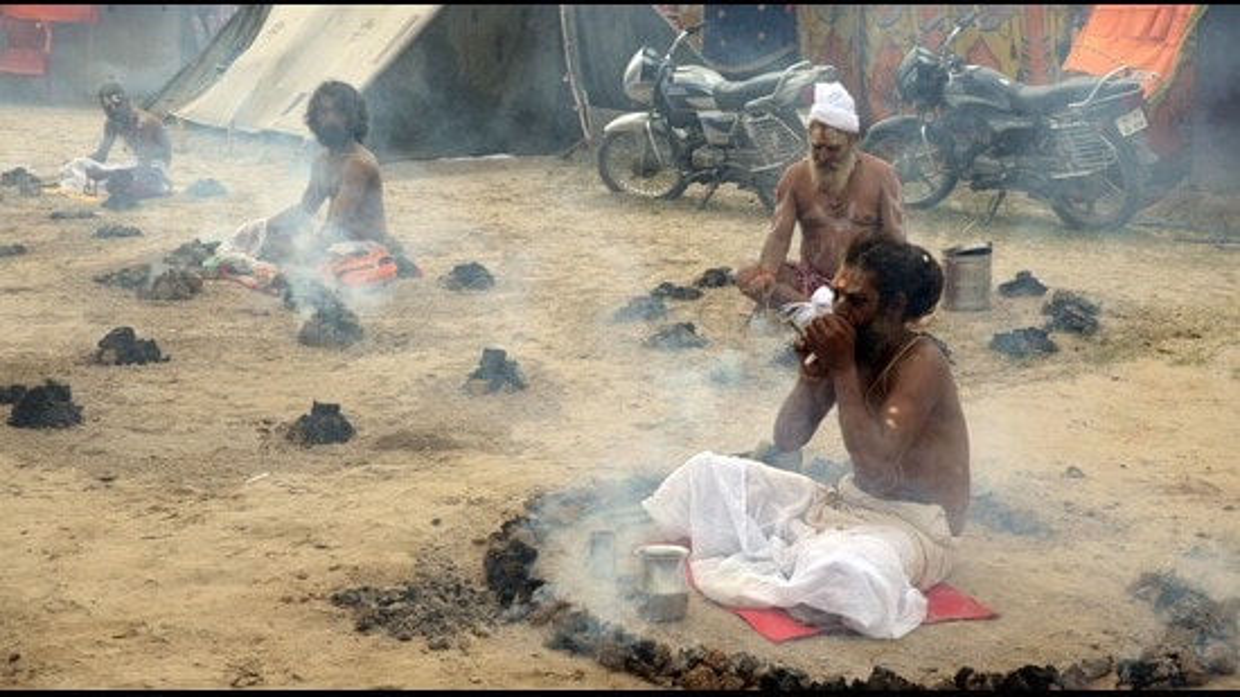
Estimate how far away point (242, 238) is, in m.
10.133
